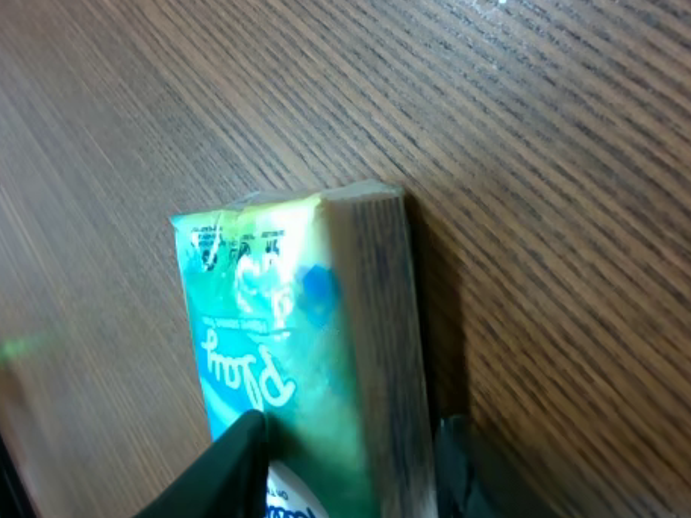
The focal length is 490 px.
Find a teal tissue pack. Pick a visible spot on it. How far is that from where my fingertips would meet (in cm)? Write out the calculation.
Where the fingertips would meet: at (350, 434), depth ≈ 9.5 cm
Teal tissue pack: at (293, 261), depth ≈ 8.0 cm
Ahead = object depth - fingertip depth = 8.0 - 9.5 = -1.5 cm
Right of the fingertips ≈ -0.9 cm
Down from the fingertips ≈ -3.4 cm
Straight-line distance = √(ahead² + right² + down²) = √((-1.5)² + (-0.9)² + (-3.4)²) = 3.8 cm
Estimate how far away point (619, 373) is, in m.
0.079
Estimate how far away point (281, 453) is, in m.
0.090
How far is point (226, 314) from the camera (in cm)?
9.3
